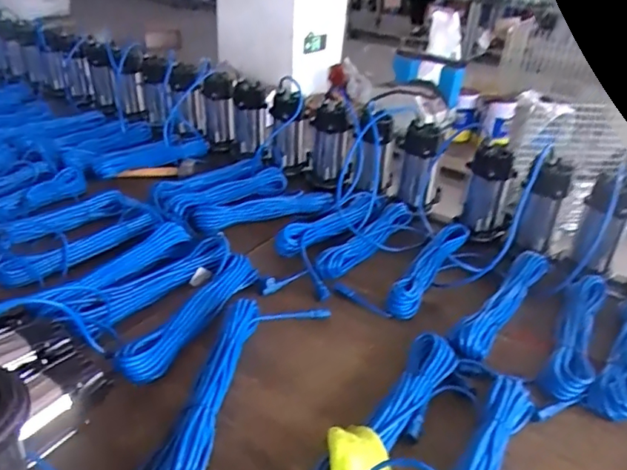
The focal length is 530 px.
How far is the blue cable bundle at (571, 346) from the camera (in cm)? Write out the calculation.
Edges: (600, 276), (558, 400)
Physical size ≈ 23.8 cm
Size in pixels = √((600 - 558)² + (400 - 276)²) = 131 px
Depth = focal length · physical size / size in pixels = 530 · 23.8 / 131 = 96.3 cm
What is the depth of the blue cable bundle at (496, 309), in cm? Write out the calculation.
Edges: (544, 256), (458, 354)
Physical size ≈ 25.1 cm
Size in pixels = √((544 - 458)² + (354 - 256)²) = 130 px
Depth = focal length · physical size / size in pixels = 530 · 25.1 / 130 = 102.3 cm
